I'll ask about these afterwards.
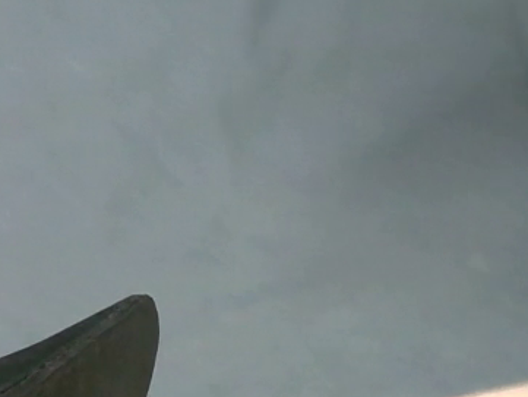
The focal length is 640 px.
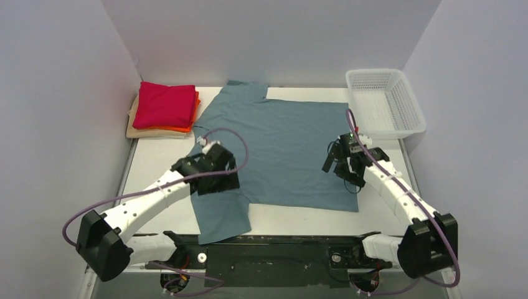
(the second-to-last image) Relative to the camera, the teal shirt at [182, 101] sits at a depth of 23.0 cm.
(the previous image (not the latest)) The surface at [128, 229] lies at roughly 25.2 cm from the camera.
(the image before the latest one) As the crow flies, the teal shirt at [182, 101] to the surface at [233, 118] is 1.9 cm.
